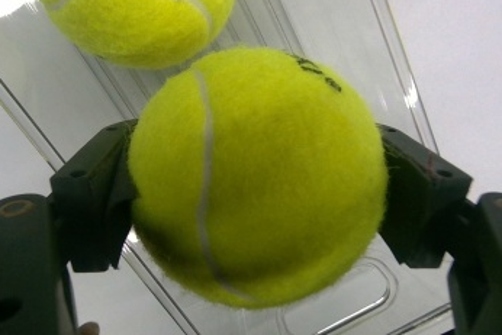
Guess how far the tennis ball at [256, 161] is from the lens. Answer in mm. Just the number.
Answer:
67
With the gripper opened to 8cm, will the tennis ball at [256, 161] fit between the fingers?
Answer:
yes
